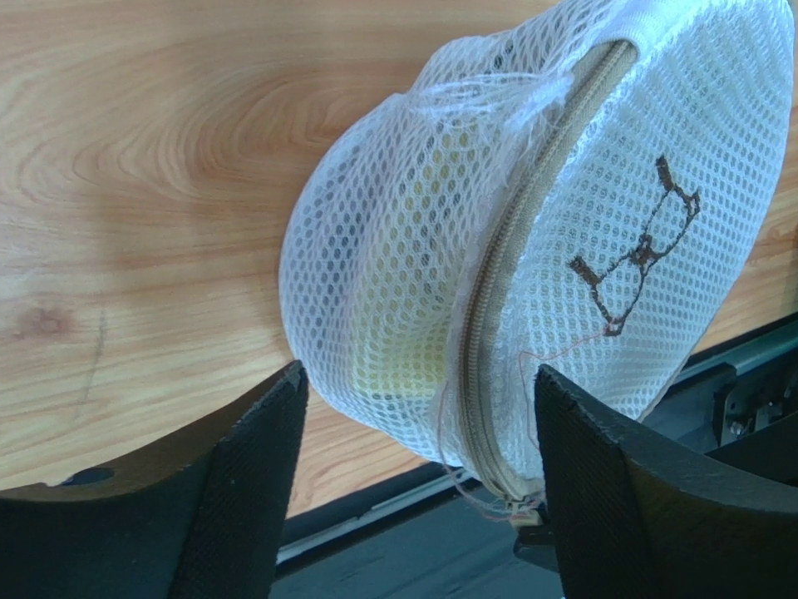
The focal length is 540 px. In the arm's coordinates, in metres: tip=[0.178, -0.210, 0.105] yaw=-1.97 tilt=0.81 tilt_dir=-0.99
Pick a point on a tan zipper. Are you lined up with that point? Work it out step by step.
Tan zipper: at (608, 61)
Where the gripper would land, going straight down: (419, 373)
Gap right in the image ≈ 0.033 m
Gap up in the image ≈ 0.079 m
Image right, in the arm's axes = (cos(yaw), sin(yaw)) = (cos(-1.97), sin(-1.97)) = (-0.389, -0.921)
Image up, in the arm's axes = (-sin(yaw), cos(yaw)) = (0.921, -0.389)
Move = gap right × image right + gap up × image up = 0.033 × (-0.389, -0.921) + 0.079 × (0.921, -0.389) = (0.060, -0.061) m
New position = tip + move = (0.178, -0.210) + (0.060, -0.061) = (0.238, -0.271) m
Distance to move = √(0.060² + (-0.061)²) = 0.086 m
Lined up (within 0.02 m)? 0.086 ≥ 0.02, so no
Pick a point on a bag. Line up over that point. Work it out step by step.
Bag: at (531, 209)
Where the gripper would land, going straight down: (419, 373)
Gap right in the image ≈ 0.013 m
Gap up in the image ≈ 0.046 m
Image right, in the arm's axes = (cos(yaw), sin(yaw)) = (cos(-1.97), sin(-1.97)) = (-0.389, -0.921)
Image up, in the arm's axes = (-sin(yaw), cos(yaw)) = (0.921, -0.389)
Move = gap right × image right + gap up × image up = 0.013 × (-0.389, -0.921) + 0.046 × (0.921, -0.389) = (0.037, -0.030) m
New position = tip + move = (0.178, -0.210) + (0.037, -0.030) = (0.215, -0.240) m
Distance to move = √(0.037² + (-0.030)²) = 0.048 m
Lined up already (within 0.02 m)? 0.048 ≥ 0.02, so no
